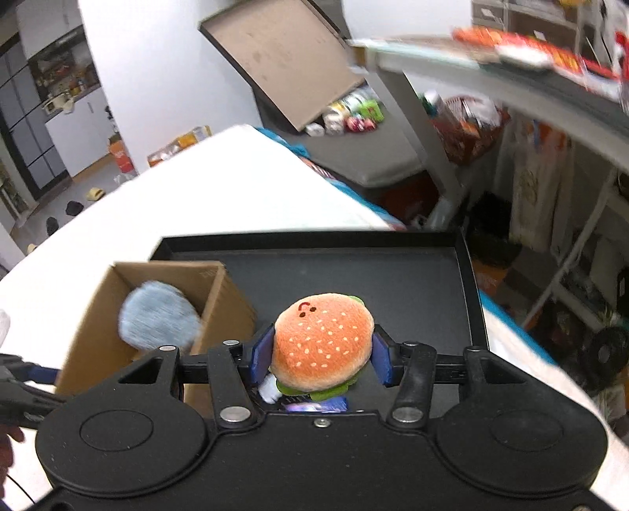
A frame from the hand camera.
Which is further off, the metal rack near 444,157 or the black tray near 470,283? Probably the metal rack.
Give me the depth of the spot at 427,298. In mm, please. 303 mm or so.
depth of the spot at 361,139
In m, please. Approximately 0.651 m.
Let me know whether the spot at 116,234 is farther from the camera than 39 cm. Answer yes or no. yes
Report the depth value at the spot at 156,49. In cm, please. Maybe 102.3 cm.
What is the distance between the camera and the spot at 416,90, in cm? Somewhere near 74.5 cm.
